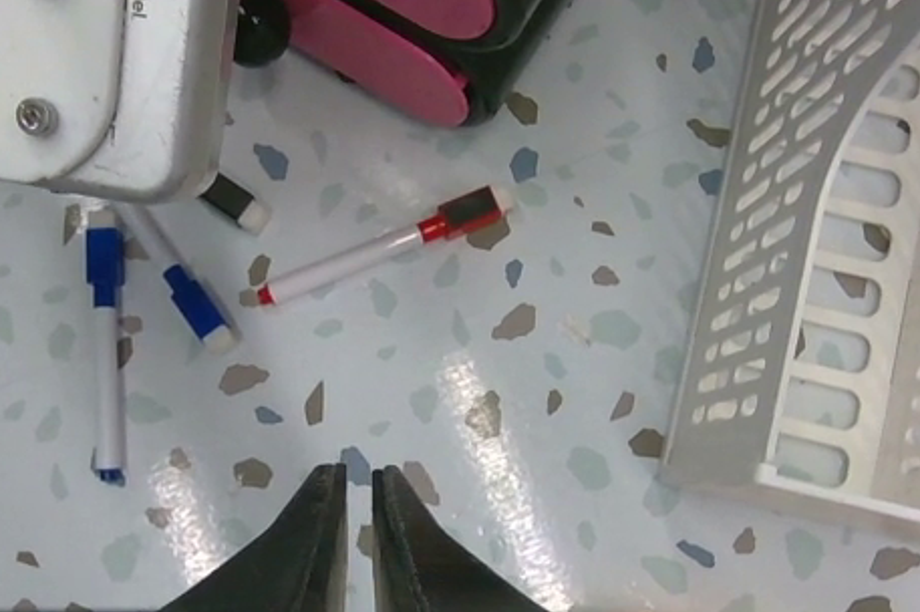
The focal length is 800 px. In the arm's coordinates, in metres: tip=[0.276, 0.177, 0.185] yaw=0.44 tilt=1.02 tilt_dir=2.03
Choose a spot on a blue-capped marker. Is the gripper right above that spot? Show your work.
Blue-capped marker: pixel (103, 240)
Spot straight below the gripper: (356, 483)
Offset right in the picture ≈ -0.111 m
Offset up in the picture ≈ 0.102 m
Picture right, in the arm's axes = (cos(yaw), sin(yaw)) = (cos(0.44), sin(0.44)) = (0.905, 0.426)
Picture up, in the arm's axes = (-sin(yaw), cos(yaw)) = (-0.426, 0.905)
Move = offset right × picture right + offset up × picture up = -0.111 × (0.905, 0.426) + 0.102 × (-0.426, 0.905) = (-0.144, 0.045) m
Goal = tip + move = (0.276, 0.177) + (-0.144, 0.045) = (0.132, 0.222) m
Length of the move = √((-0.144)² + 0.045²) = 0.151 m
Lined up (within 0.02 m)? 0.151 ≥ 0.02, so no
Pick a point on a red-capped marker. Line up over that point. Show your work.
Red-capped marker: pixel (484, 206)
Spot straight below the gripper: (356, 483)
Offset right in the picture ≈ 0.044 m
Offset up in the picture ≈ 0.115 m
Picture right, in the arm's axes = (cos(yaw), sin(yaw)) = (cos(0.44), sin(0.44)) = (0.905, 0.426)
Picture up, in the arm's axes = (-sin(yaw), cos(yaw)) = (-0.426, 0.905)
Move = offset right × picture right + offset up × picture up = 0.044 × (0.905, 0.426) + 0.115 × (-0.426, 0.905) = (-0.009, 0.123) m
Goal = tip + move = (0.276, 0.177) + (-0.009, 0.123) = (0.267, 0.300) m
Length of the move = √((-0.009)² + 0.123²) = 0.123 m
Already lined up (within 0.02 m)? 0.123 ≥ 0.02, so no
